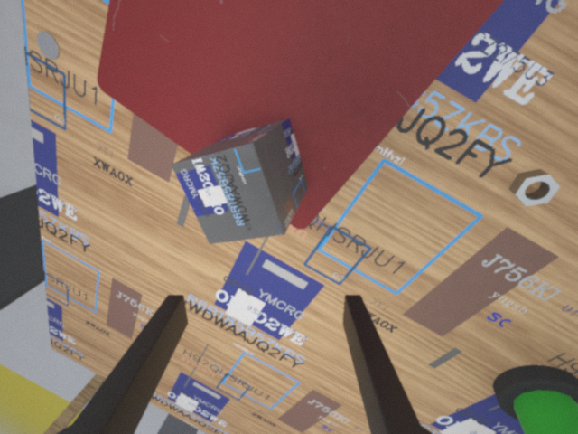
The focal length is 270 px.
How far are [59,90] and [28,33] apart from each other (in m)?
0.056

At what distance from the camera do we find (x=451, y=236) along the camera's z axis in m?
0.277

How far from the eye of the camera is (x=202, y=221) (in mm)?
221

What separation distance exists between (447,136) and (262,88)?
0.555 ft

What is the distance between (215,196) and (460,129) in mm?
209

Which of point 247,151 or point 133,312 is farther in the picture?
point 133,312

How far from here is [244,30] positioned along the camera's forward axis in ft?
0.769

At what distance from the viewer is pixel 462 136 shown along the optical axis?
23.2 centimetres

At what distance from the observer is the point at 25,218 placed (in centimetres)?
128.4

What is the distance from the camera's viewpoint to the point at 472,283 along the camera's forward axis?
295mm

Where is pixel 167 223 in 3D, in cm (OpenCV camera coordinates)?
(-16.3, 0.9, 36.8)

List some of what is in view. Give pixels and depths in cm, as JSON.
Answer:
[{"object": "box", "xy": [245, 183], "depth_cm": 19.4}, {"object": "nut", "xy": [537, 194], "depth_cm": 23.3}, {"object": "coin", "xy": [48, 45], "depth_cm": 28.6}]

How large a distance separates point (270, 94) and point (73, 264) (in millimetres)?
457

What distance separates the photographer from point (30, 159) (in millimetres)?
1496

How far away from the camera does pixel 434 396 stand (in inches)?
15.64

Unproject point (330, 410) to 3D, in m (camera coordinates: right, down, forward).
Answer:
(0.074, 0.340, 0.483)

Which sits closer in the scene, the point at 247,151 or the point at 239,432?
the point at 247,151

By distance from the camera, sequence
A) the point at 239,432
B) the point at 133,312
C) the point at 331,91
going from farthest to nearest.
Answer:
the point at 239,432, the point at 133,312, the point at 331,91
